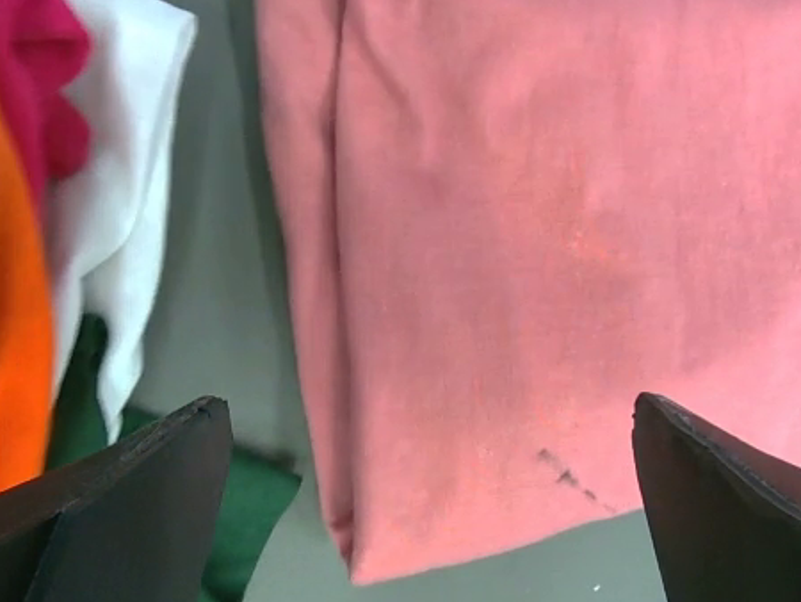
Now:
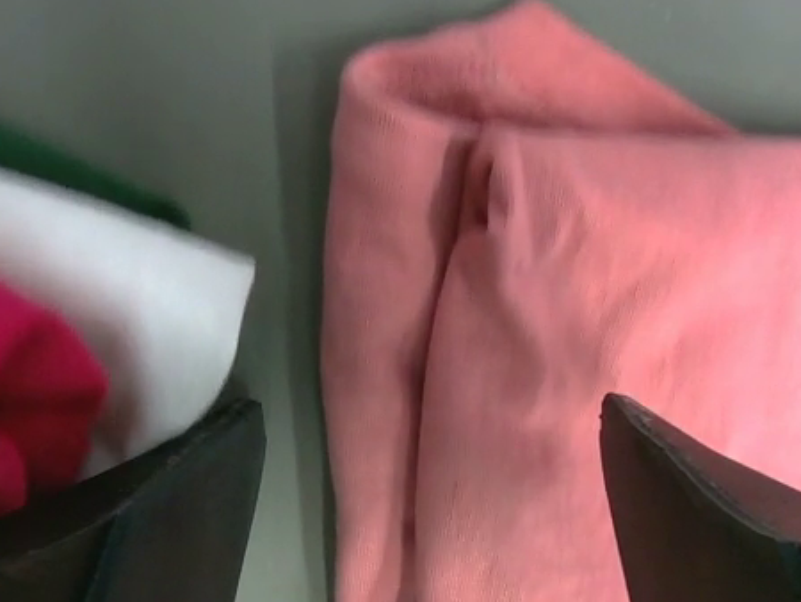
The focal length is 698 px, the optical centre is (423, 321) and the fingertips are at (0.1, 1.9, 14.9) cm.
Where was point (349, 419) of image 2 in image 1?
[283, 157]
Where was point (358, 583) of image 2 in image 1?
[304, 304]
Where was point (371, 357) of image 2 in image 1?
[292, 105]
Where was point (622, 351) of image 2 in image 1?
[483, 102]
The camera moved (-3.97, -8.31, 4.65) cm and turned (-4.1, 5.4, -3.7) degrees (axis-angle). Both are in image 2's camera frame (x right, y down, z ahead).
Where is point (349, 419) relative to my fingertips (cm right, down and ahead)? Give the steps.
Match in image 1: (283, 157)
Lens distortion: small
Corrected for the turn = (283, 157) rotated by (4.1, -5.4, 3.7) degrees = (223, 87)
Parallax in y = 87 - 419 = -332 px
Pixels from centre = 87 - 321 = -234 px
Depth = (focal length · move down - pixels from centre · move ahead) / parallax = (698 · (-8.31) - (-234) · 4.65) / (-332) = (-5800.38 - (-1088.1)) / (-332) = -4712.28 / (-332) = 14.2 cm
Right of the camera = (x - centre x) · depth / focal length = (349 - 423) · 14.2 / 698 = -1.5 cm
Down from the camera = (y - centre y) · depth / focal length = (419 - 321) · 14.2 / 698 = 2.0 cm
From the fingertips = (right, down, depth) - fingertips = (-1.5, 2.0, 14.2) - (0.1, 1.9, 14.9) = (-1.6, 0.1, -0.7) cm
If I closed now, would that point be between the fingertips? yes
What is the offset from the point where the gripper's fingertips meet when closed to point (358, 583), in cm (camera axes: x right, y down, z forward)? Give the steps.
Match in image 1: (304, 304)
Lens distortion: small
Corrected for the turn = (304, 304) rotated by (4.1, -5.4, 3.7) degrees = (237, 243)
Parallax in y = 243 - 583 = -340 px
Pixels from centre = 243 - 321 = -78 px
Depth = (focal length · move down - pixels from centre · move ahead) / parallax = (698 · (-8.31) - (-78) · 4.65) / (-340) = (-5800.38 - (-362.7)) / (-340) = -5437.68 / (-340) = 16.0 cm
Right of the camera = (x - centre x) · depth / focal length = (358 - 423) · 16.0 / 698 = -1.5 cm
Down from the camera = (y - centre y) · depth / focal length = (583 - 321) · 16.0 / 698 = 6.0 cm
From the fingertips = (right, down, depth) - fingertips = (-1.5, 6.0, 16.0) - (0.1, 1.9, 14.9) = (-1.6, 4.1, 1.1) cm
If I closed now, would that point be between the fingertips? no
